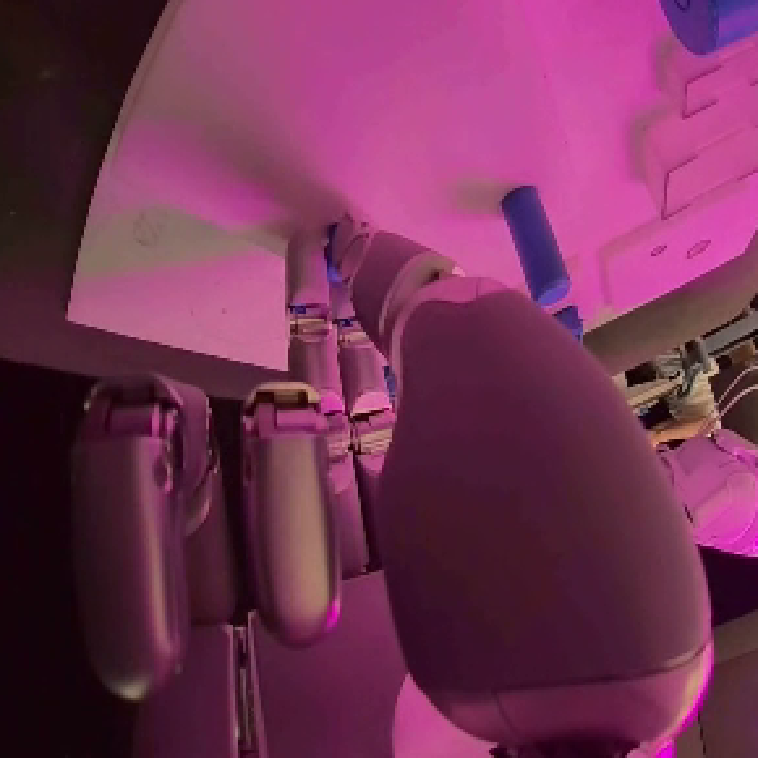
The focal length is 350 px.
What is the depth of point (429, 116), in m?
0.107
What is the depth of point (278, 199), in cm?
11.9
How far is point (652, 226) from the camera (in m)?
0.192
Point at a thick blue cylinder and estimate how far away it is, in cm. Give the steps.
Pixel: (547, 280)
Edge pixels: (515, 188), (555, 302)
Size in pixels = sqrt((555 - 515)^2 + (302 - 188)^2) = 121 px
Physical size: about 4.2 cm
Depth = focal length * physical size / size in pixels = 350 * 4.2 / 121 = 12.1 cm
